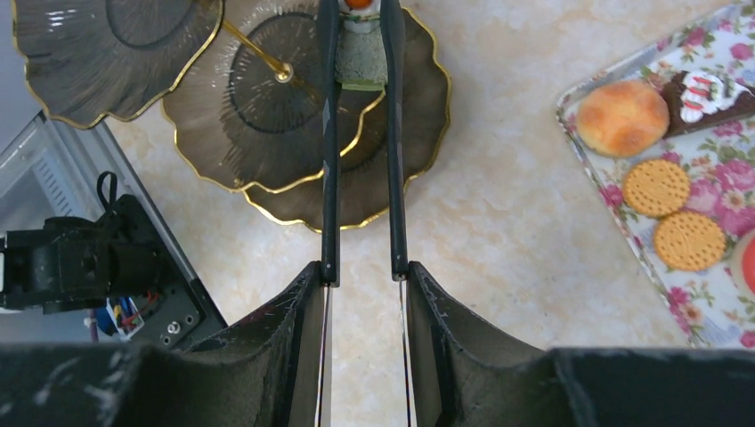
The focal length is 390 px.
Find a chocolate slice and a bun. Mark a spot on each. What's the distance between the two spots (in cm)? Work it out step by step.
Chocolate slice: at (711, 93), depth ≈ 29.2 cm
Bun: at (621, 116), depth ≈ 30.9 cm
Difference in the image plane ≈ 5.9 cm
Depth difference = 30.9 − 29.2 = 1.7 cm
Straight-line distance = √(difference in the image plane² + depth difference²) = √(5.9² + 1.7²) = 6.1 cm
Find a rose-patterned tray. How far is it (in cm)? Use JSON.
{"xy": [703, 329], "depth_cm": 30.9}
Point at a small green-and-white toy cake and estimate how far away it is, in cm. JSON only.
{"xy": [360, 55], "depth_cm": 15.3}
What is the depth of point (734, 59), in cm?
32.1
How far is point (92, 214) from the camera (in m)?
0.507
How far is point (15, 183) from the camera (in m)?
0.558
